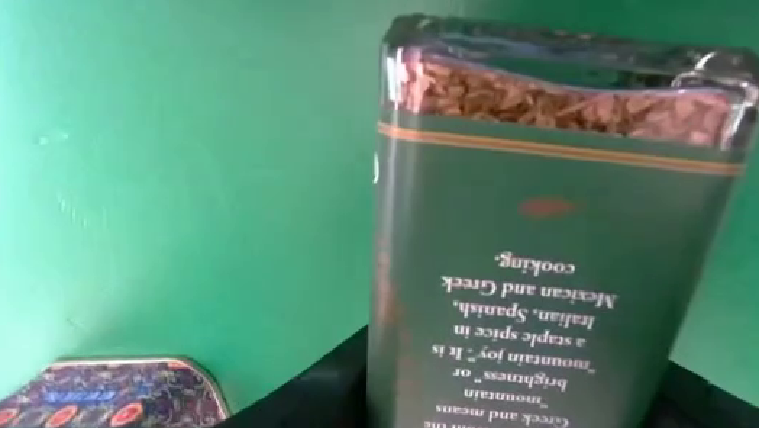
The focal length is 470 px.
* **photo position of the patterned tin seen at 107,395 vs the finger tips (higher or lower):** lower
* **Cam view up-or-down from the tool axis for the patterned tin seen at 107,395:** down
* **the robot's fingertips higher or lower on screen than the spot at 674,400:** higher
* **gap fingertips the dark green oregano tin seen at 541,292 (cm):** 5
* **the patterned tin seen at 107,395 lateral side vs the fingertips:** left
